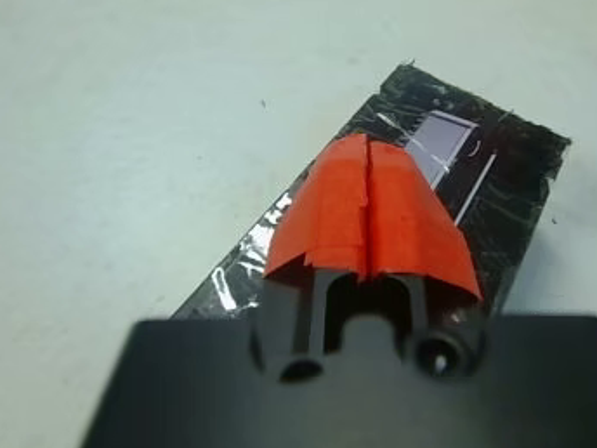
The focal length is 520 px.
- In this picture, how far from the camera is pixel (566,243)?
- ~15.1 cm
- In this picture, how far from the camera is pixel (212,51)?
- ~19.5 cm
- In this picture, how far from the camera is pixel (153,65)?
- ~18.5 cm
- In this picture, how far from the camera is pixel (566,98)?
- ~20.3 cm
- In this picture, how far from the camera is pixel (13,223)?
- ~13.8 cm
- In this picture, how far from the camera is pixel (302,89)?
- ~18.6 cm
